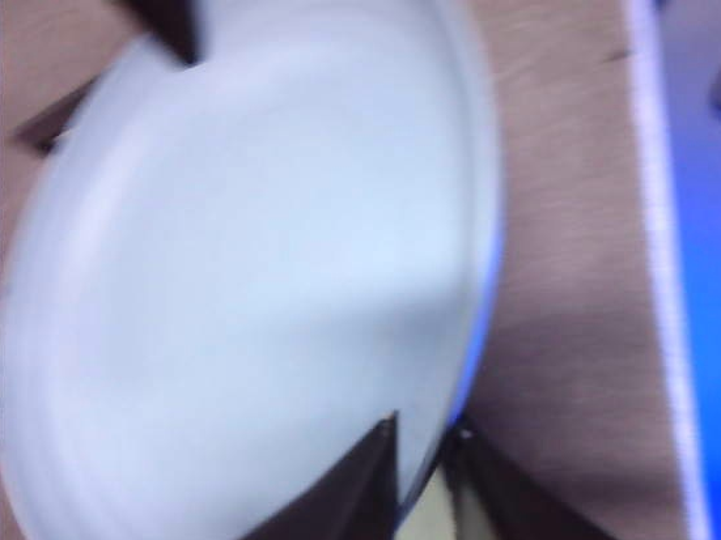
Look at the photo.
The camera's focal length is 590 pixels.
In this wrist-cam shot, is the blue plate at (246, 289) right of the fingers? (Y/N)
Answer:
N.
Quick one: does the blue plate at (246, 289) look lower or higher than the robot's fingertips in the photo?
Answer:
Higher.
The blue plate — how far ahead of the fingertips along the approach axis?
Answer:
Approx. 7.5 centimetres.
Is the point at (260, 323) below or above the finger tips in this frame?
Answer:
Above.
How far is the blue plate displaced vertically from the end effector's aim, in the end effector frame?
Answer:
1.2 centimetres up.
